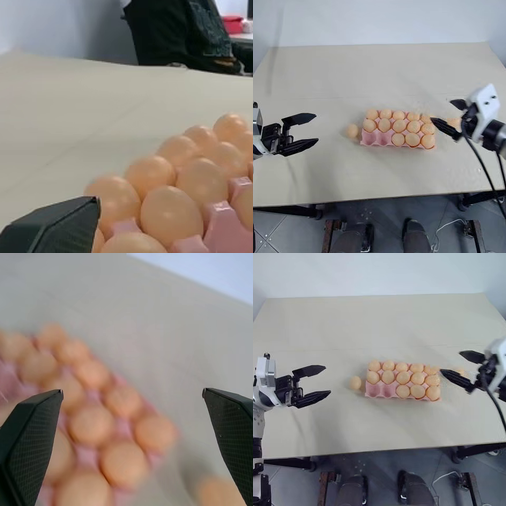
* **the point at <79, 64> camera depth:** 0.946 m
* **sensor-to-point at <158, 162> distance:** 0.304 m
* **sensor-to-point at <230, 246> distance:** 0.256 m
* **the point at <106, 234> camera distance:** 0.270 m
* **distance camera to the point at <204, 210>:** 0.275 m
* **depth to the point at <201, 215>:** 0.273 m
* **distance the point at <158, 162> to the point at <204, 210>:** 0.048 m
